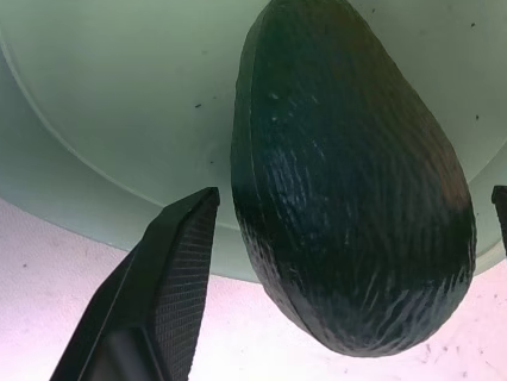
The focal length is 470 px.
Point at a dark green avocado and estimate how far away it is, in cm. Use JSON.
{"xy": [352, 195], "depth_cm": 9.6}
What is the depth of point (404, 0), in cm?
14.2
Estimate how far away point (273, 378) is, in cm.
17.1
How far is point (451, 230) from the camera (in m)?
0.102
